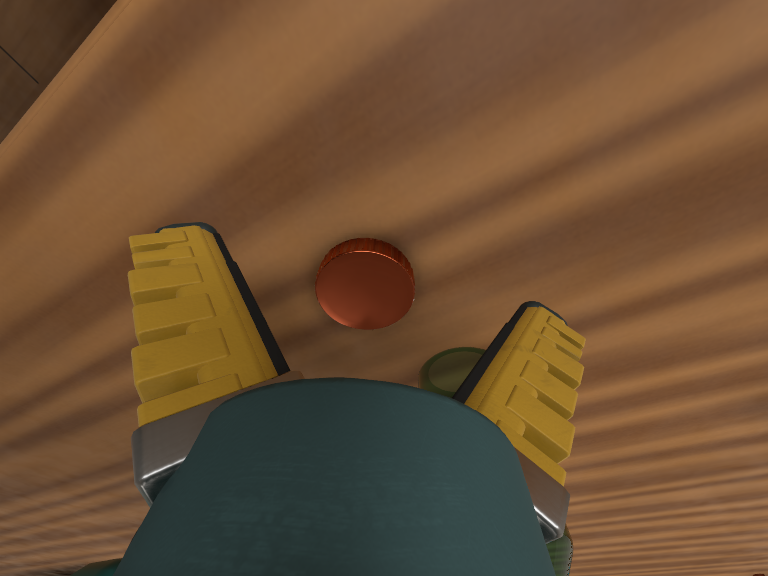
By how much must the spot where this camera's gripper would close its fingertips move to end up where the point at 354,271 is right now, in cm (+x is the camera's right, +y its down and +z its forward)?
(-1.2, -1.2, 4.1)

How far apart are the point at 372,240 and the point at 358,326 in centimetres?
5.6

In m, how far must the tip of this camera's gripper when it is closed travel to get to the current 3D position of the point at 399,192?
0.06

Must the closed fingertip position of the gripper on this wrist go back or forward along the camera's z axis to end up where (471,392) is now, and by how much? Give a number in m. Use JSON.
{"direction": "back", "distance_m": 0.044}

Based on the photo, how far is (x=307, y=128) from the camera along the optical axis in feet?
0.43

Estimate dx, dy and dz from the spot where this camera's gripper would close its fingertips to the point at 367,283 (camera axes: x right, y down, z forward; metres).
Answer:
(-0.005, -0.006, 0.046)

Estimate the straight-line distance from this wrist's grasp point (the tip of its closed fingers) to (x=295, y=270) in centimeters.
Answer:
7.9

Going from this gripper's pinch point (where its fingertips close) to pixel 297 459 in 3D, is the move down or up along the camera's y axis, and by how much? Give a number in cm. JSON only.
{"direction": "down", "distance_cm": 1.8}

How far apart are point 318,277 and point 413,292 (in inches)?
2.12

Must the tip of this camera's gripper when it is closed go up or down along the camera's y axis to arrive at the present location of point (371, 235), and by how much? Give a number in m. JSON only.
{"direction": "up", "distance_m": 0.032}

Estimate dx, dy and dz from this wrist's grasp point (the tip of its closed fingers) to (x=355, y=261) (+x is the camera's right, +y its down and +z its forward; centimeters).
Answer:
(-1.1, -1.7, 3.7)

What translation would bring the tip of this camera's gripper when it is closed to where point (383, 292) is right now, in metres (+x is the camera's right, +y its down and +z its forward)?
(0.004, 0.000, 0.049)

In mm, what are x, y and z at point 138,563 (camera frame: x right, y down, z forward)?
(-28, 32, 34)

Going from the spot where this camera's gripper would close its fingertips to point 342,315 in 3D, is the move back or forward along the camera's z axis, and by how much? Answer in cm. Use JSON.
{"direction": "forward", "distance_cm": 6.1}

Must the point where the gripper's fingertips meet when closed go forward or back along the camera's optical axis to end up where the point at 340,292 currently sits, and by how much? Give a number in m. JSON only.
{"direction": "forward", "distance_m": 0.050}

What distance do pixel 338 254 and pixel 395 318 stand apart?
2.11 inches

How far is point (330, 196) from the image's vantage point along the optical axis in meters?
0.15

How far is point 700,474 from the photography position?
0.33 meters

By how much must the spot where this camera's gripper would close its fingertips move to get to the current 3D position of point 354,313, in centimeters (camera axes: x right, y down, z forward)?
(-1.3, 1.2, 5.9)

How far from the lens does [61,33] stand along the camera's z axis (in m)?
0.78
